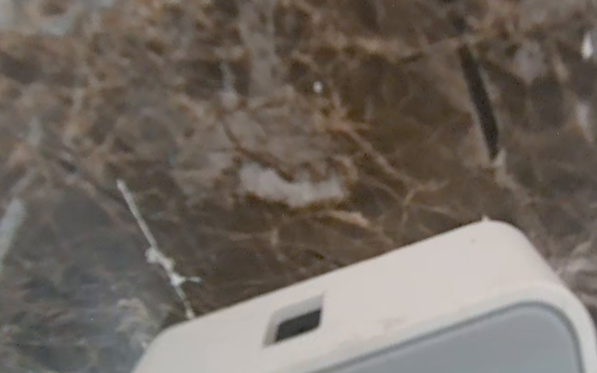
- Measure the spot at (377, 75) to the spot at (294, 174), straight line. Give it in inches.
- 0.7 in
- delta depth the spot at (236, 272) vs the spot at (531, 308)?
1) 2.4 in 2) 1.2 in 3) 0.3 in 4) 0.6 in
- 2
- distance the spot at (236, 272) and the spot at (531, 308)
1) 1.9 in 2) 1.2 in
- 1
- Roughly how far is the spot at (297, 95) from the spot at (494, 191) in the actual scene?
1) 1.3 in 2) 2.3 in 3) 0.8 in 4) 0.4 in
- 1
- How much distance separates the camera from the spot at (494, 191)?
1) 0.6 in 2) 2.9 in 3) 0.3 in 4) 1.3 in
- 2
- What's the camera depth reading for the spot at (377, 75)?
1) 1.4 in 2) 2.8 in
- 2
